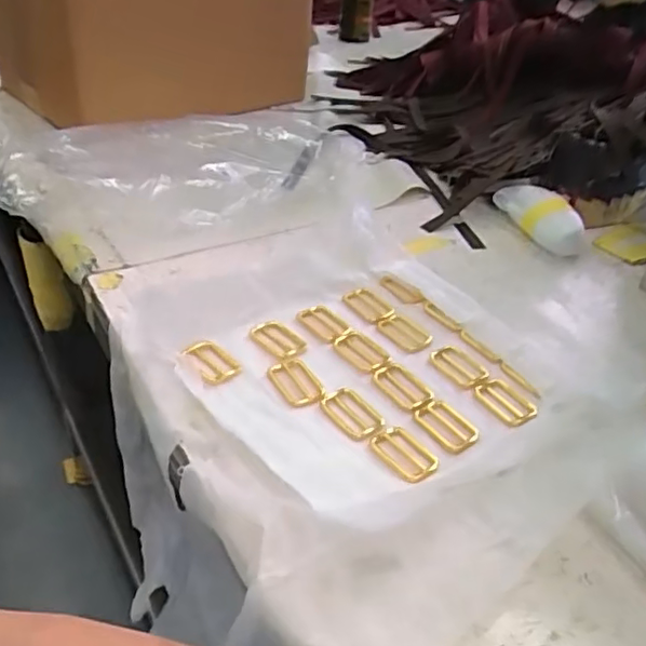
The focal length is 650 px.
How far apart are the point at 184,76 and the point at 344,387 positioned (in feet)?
2.661

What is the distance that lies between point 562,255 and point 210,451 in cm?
43.8

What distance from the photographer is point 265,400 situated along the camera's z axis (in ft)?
1.518

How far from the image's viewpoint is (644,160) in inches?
28.44

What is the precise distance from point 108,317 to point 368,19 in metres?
0.969

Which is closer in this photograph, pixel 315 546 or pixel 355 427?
pixel 315 546

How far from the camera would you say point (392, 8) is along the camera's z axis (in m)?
1.573

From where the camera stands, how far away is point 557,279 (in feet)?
2.135

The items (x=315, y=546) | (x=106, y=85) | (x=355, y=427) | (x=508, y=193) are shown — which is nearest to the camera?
(x=315, y=546)

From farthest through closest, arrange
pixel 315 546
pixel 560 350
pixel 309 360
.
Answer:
pixel 560 350 → pixel 309 360 → pixel 315 546

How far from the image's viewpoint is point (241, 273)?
0.573 metres

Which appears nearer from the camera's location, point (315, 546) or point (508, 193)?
point (315, 546)

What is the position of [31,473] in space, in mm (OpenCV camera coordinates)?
(-771, 399, 1726)

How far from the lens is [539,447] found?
0.432 meters

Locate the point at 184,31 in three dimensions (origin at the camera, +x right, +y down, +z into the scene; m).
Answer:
(-0.205, -0.431, 0.964)

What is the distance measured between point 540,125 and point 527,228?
208 mm

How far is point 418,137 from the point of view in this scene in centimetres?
88.0

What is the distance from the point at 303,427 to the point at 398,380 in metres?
0.091

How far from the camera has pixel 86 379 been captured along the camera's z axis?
1.161m

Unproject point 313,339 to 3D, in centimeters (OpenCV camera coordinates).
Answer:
(-0.7, 1.4, 52.7)

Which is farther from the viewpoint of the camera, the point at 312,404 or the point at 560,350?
the point at 560,350

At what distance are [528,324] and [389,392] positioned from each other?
0.614ft

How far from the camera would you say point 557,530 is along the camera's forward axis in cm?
37.1
